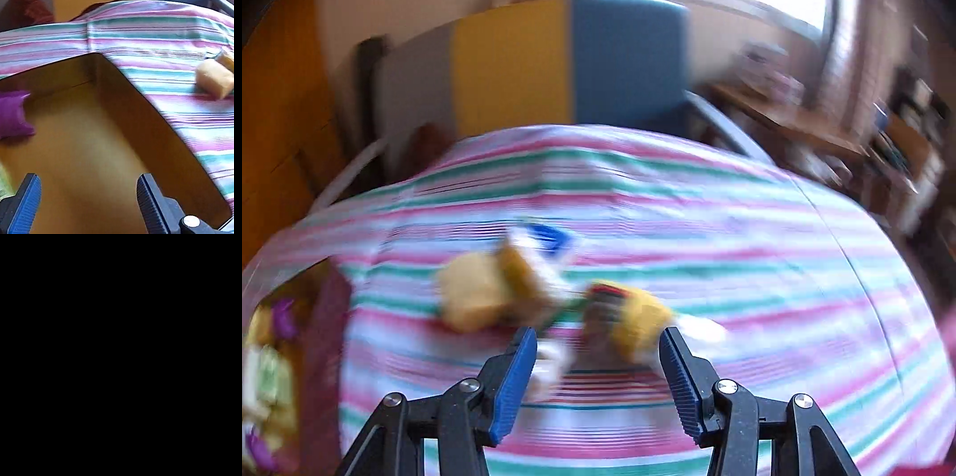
camera proximity point 194,123 vs the gold tray at 176,141 = gold tray at 176,141
the purple packet at 10,114 depth estimate (centimeters) = 24
the striped tablecloth at 219,134 camera depth (centimeters) = 29
